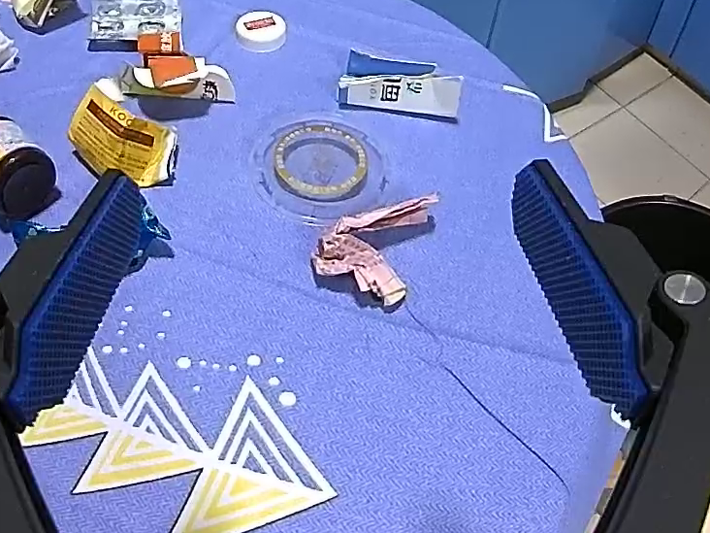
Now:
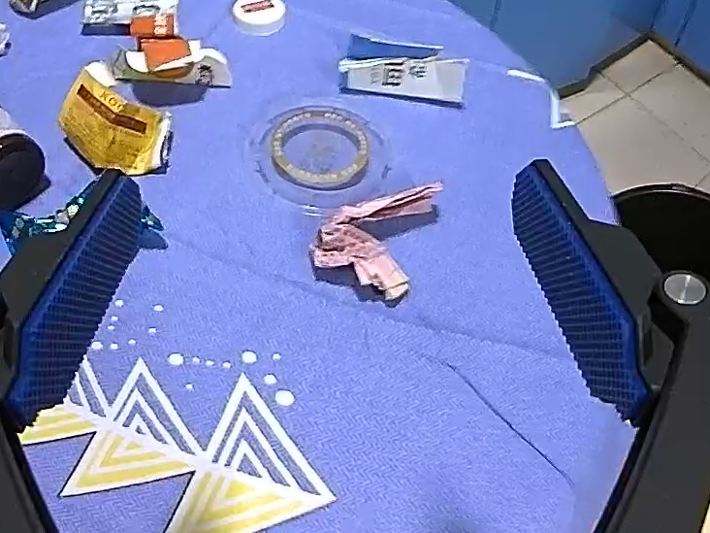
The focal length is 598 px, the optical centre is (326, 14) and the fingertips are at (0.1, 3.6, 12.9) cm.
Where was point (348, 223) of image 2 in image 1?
[348, 233]
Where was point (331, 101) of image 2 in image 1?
[331, 116]
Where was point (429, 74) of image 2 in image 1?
[425, 90]
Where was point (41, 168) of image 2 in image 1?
[52, 180]
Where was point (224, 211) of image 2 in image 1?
[228, 220]
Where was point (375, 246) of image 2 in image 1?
[374, 254]
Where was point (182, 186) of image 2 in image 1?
[189, 197]
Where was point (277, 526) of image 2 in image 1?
[281, 521]
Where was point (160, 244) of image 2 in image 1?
[167, 252]
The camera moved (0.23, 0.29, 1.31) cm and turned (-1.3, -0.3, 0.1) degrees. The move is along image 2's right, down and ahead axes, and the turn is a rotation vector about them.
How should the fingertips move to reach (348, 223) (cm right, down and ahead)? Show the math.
Same point in image 1: (348, 233)
Lens distortion: small
Without the rotation = (348, 233) rotated by (1.3, 0.3, -0.1) degrees = (351, 218)
Disparity in y = 218 - 223 = -5 px, too small to triangulate
Depth by eye: about 30.2 cm
Right of the camera: about 1.2 cm
Down from the camera: about 11.0 cm
Offset = (right, down, depth) - fingertips = (1.2, 11.0, 30.2) - (0.1, 3.6, 12.9) = (1.1, 7.4, 17.3) cm
Between the fingers? no
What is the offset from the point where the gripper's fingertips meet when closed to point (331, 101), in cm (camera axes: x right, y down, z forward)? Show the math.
Same point in image 1: (331, 116)
Lens distortion: small
Without the rotation = (331, 116) rotated by (1.3, 0.3, -0.1) degrees = (334, 102)
Disparity in x = 334 - 331 = 3 px, too small to triangulate
Depth by eye: about 38.3 cm
Right of the camera = (x - centre x) * depth / focal length = (331 - 326) * 38.3 / 598 = 0.3 cm
Down from the camera = (y - centre y) * depth / focal length = (101 - 14) * 38.3 / 598 = 5.6 cm
Offset = (right, down, depth) - fingertips = (0.3, 5.6, 38.3) - (0.1, 3.6, 12.9) = (0.2, 2.0, 25.4) cm
Between the fingers? no
